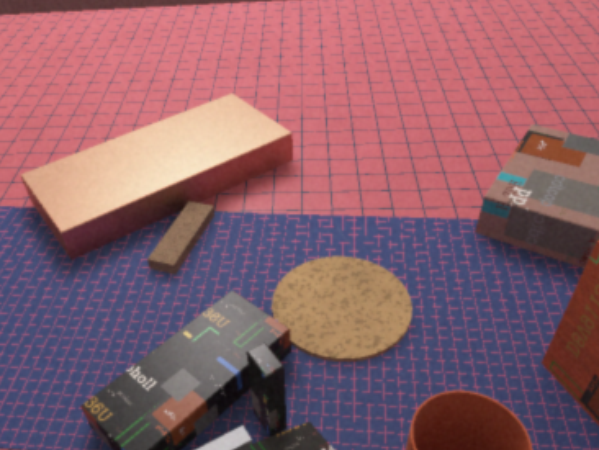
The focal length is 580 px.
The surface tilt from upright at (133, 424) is 90 deg.
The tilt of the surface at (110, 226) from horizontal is 90 deg.
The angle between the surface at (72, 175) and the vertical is 90 deg.
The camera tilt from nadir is 50 deg.
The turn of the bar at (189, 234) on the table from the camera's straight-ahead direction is 18 deg.
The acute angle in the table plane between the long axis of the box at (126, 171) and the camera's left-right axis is 38 deg.
